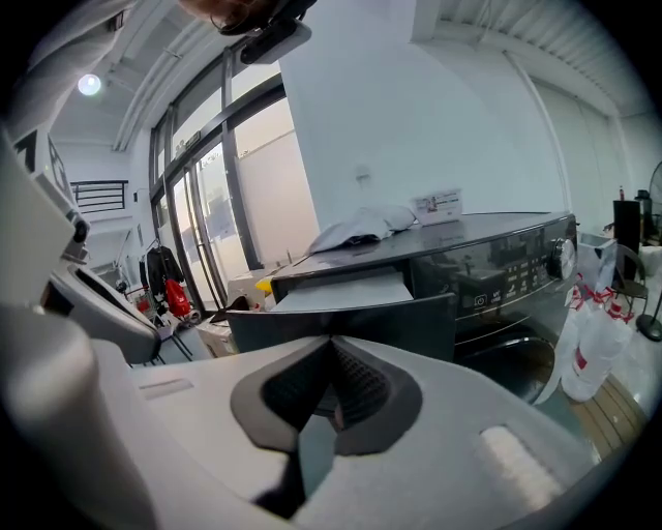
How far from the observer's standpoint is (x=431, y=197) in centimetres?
36.9

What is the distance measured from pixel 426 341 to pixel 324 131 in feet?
4.033

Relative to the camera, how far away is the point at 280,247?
153.6 centimetres

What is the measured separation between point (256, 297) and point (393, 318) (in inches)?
45.80

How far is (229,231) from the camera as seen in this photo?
5.325 ft

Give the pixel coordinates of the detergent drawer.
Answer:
[340, 307]

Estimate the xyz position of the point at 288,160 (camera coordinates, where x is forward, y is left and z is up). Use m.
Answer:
(1.289, 0.388, 0.947)

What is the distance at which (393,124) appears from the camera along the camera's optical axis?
2.509 feet

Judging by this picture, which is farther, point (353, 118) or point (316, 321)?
point (353, 118)

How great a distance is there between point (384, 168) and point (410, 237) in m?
0.807

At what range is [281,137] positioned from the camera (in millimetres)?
1246

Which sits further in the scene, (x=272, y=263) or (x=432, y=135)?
(x=272, y=263)

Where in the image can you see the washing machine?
[506, 263]

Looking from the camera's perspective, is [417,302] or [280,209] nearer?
[417,302]

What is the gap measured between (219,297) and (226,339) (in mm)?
1456

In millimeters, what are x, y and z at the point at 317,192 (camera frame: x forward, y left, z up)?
(985, 84, 467)

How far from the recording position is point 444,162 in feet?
2.448

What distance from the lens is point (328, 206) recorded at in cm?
99.1

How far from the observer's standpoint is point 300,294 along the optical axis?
8.14 inches
